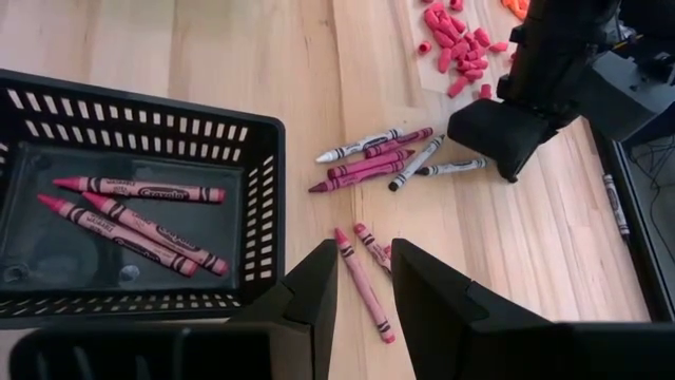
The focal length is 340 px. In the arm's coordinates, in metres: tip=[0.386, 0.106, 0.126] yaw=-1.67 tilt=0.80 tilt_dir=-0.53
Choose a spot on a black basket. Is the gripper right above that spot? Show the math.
Black basket: pixel (92, 131)
Spot straight below the gripper: (269, 284)
Offset right in the image ≈ -0.113 m
Offset up in the image ≈ 0.078 m
Image right, in the arm's axes = (cos(yaw), sin(yaw)) = (cos(-1.67), sin(-1.67)) = (-0.099, -0.995)
Image up, in the arm's axes = (-sin(yaw), cos(yaw)) = (0.995, -0.099)
Move = offset right × image right + offset up × image up = -0.113 × (-0.099, -0.995) + 0.078 × (0.995, -0.099) = (0.089, 0.105) m
Goal = tip + move = (0.386, 0.106) + (0.089, 0.105) = (0.475, 0.211) m
Length of the move = √(0.089² + 0.105²) = 0.138 m
Lined up (within 0.02 m)? 0.138 ≥ 0.02, so no
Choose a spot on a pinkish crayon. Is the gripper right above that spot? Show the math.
Pinkish crayon: pixel (116, 210)
Spot straight below the gripper: (269, 284)
Offset right in the image ≈ -0.095 m
Offset up in the image ≈ 0.037 m
Image right, in the arm's axes = (cos(yaw), sin(yaw)) = (cos(-1.67), sin(-1.67)) = (-0.099, -0.995)
Image up, in the arm's axes = (-sin(yaw), cos(yaw)) = (0.995, -0.099)
Move = offset right × image right + offset up × image up = -0.095 × (-0.099, -0.995) + 0.037 × (0.995, -0.099) = (0.046, 0.091) m
Goal = tip + move = (0.386, 0.106) + (0.046, 0.091) = (0.432, 0.197) m
Length of the move = √(0.046² + 0.091²) = 0.102 m
Lined up (within 0.02 m)? 0.102 ≥ 0.02, so no
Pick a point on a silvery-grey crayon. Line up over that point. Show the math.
Silvery-grey crayon: pixel (404, 175)
Spot straight below the gripper: (269, 284)
Offset right in the image ≈ 0.110 m
Offset up in the image ≈ 0.094 m
Image right, in the arm's axes = (cos(yaw), sin(yaw)) = (cos(-1.67), sin(-1.67)) = (-0.099, -0.995)
Image up, in the arm's axes = (-sin(yaw), cos(yaw)) = (0.995, -0.099)
Move = offset right × image right + offset up × image up = 0.110 × (-0.099, -0.995) + 0.094 × (0.995, -0.099) = (0.083, -0.119) m
Goal = tip + move = (0.386, 0.106) + (0.083, -0.119) = (0.469, -0.013) m
Length of the move = √(0.083² + (-0.119)²) = 0.145 m
Already lined up (within 0.02 m)? 0.145 ≥ 0.02, so no
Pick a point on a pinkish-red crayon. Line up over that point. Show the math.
Pinkish-red crayon: pixel (360, 278)
Spot straight below the gripper: (269, 284)
Offset right in the image ≈ 0.068 m
Offset up in the image ≈ 0.007 m
Image right, in the arm's axes = (cos(yaw), sin(yaw)) = (cos(-1.67), sin(-1.67)) = (-0.099, -0.995)
Image up, in the arm's axes = (-sin(yaw), cos(yaw)) = (0.995, -0.099)
Move = offset right × image right + offset up × image up = 0.068 × (-0.099, -0.995) + 0.007 × (0.995, -0.099) = (0.000, -0.068) m
Goal = tip + move = (0.386, 0.106) + (0.000, -0.068) = (0.386, 0.038) m
Length of the move = √(0.000² + (-0.068)²) = 0.068 m
Already lined up (within 0.02 m)? 0.068 ≥ 0.02, so no
